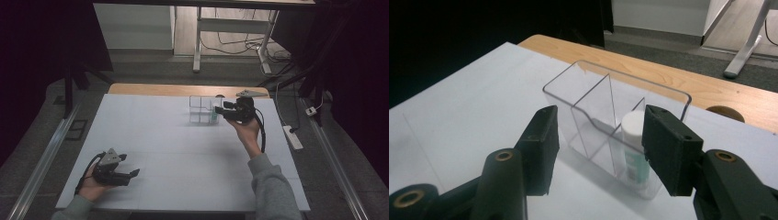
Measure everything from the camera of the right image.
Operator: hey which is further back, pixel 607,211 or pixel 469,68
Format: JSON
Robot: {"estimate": "pixel 469,68"}
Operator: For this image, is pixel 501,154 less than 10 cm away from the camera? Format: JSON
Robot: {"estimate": true}
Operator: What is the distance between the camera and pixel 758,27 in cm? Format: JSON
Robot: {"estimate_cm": 114.4}
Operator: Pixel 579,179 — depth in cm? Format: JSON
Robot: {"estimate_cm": 23.5}
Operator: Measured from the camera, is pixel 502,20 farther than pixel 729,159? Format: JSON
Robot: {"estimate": true}
